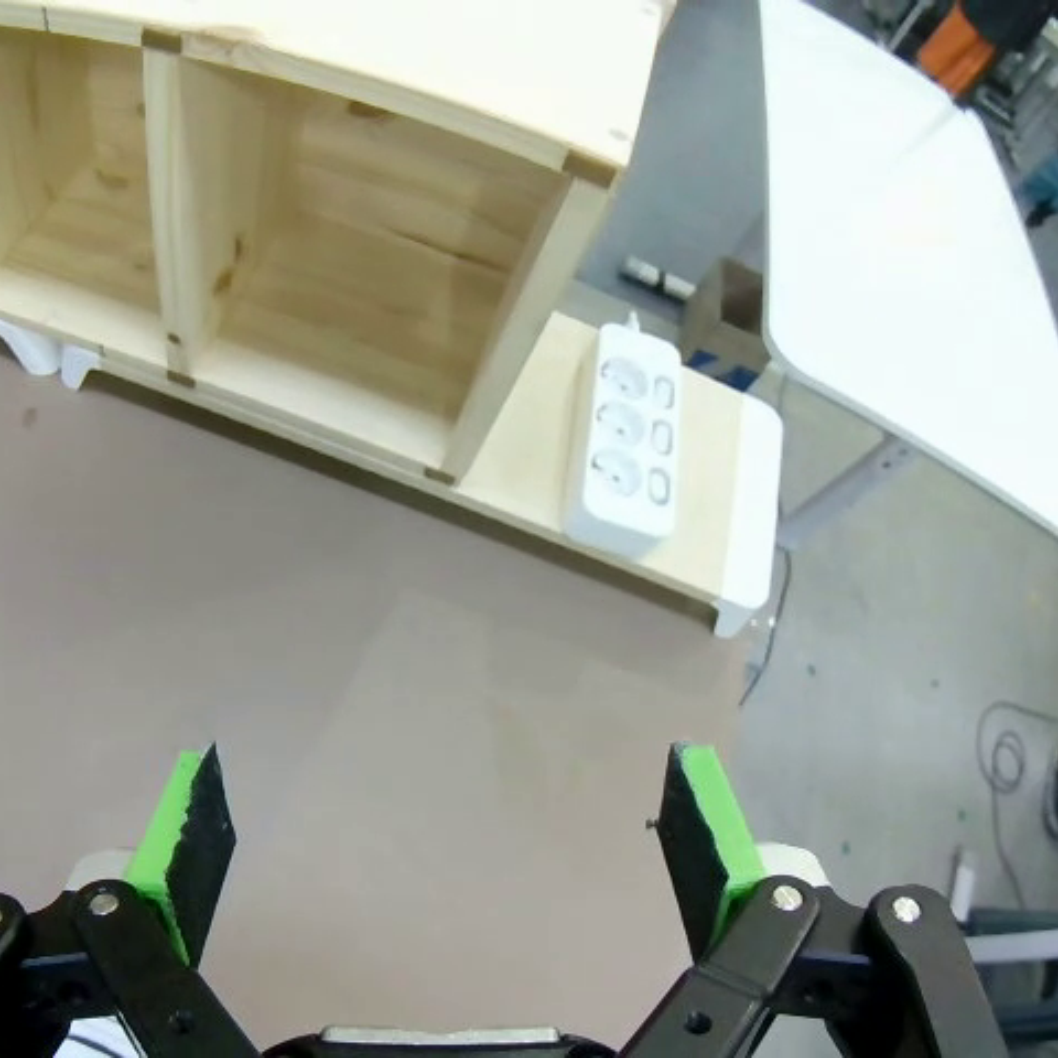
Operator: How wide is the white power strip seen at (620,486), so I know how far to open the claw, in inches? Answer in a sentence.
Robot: For the white power strip seen at (620,486), the width is 3.0 inches.
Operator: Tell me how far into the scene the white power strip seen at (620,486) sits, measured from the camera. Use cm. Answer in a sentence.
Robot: Seen from the camera, the white power strip seen at (620,486) lies at a depth of 52.5 centimeters.
